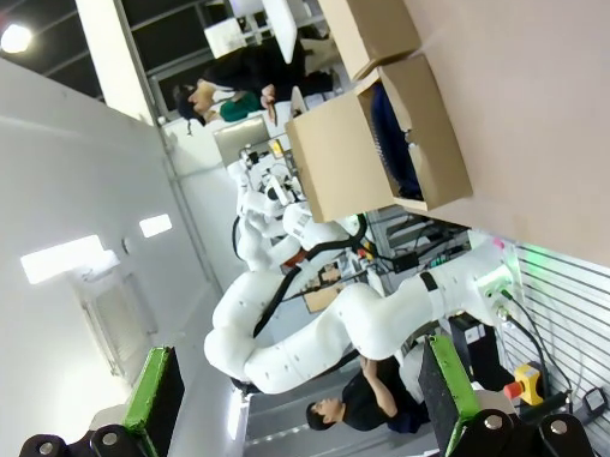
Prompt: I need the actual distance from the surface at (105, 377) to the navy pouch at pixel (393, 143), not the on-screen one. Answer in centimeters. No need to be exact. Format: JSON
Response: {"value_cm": 263}

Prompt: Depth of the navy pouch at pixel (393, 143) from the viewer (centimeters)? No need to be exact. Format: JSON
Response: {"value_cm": 76}

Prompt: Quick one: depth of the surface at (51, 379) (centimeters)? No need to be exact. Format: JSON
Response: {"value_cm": 207}

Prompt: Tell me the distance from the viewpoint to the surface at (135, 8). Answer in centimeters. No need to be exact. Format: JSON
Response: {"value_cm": 497}

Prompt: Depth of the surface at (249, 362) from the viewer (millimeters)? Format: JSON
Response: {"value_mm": 984}

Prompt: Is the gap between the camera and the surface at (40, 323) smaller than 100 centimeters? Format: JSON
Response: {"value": false}

